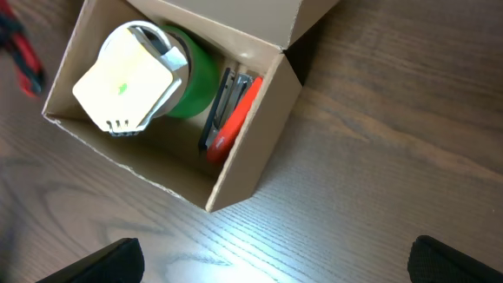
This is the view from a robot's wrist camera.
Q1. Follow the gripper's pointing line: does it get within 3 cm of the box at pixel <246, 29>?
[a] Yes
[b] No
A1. [b]

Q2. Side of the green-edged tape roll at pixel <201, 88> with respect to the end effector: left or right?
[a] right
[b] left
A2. [b]

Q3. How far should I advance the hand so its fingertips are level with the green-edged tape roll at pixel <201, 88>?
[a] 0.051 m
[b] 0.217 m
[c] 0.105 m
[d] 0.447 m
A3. [b]

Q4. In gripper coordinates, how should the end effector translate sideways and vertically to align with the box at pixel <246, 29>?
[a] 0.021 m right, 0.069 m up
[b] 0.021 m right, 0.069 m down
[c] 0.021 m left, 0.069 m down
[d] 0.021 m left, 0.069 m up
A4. [d]

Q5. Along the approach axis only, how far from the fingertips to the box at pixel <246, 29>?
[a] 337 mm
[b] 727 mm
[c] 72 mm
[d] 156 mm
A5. [d]

